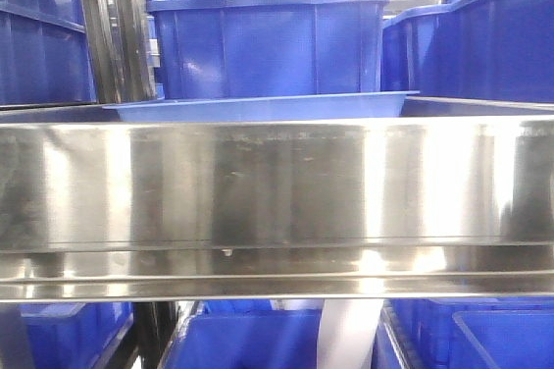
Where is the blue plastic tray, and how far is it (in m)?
(347, 106), 0.490 m
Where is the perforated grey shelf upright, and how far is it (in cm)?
(0, 345), 45.4 cm
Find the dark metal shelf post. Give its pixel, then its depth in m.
(117, 26), 0.958 m
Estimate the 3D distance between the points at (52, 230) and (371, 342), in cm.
64.8
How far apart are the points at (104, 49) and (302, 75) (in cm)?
51.1
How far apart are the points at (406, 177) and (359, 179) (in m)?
0.025
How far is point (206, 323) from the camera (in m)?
0.879
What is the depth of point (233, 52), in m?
0.722
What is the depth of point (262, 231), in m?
0.263
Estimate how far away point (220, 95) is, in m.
0.741
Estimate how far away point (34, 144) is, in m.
0.253
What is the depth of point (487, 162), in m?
0.254
